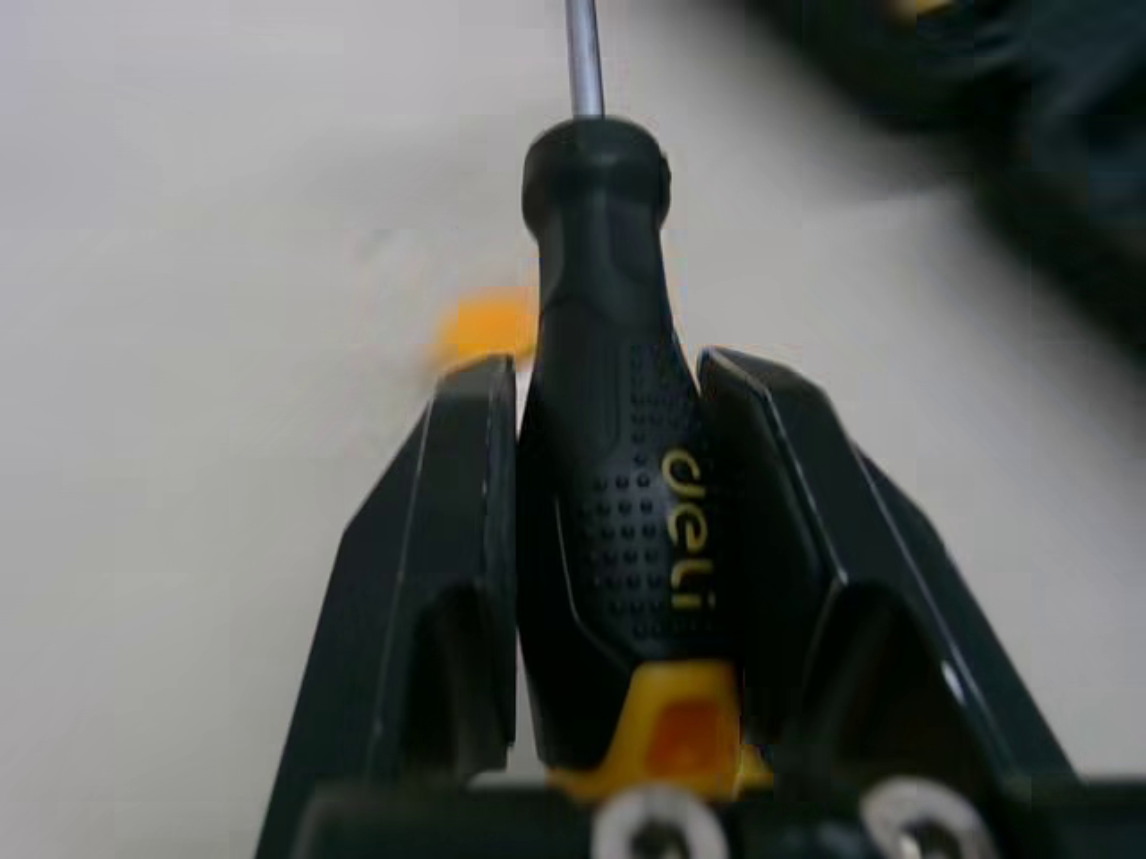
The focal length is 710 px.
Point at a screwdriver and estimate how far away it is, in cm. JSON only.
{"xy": [622, 555], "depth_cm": 6.9}
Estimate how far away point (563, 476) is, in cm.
7.5
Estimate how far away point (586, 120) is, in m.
0.094
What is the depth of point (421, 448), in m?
0.065
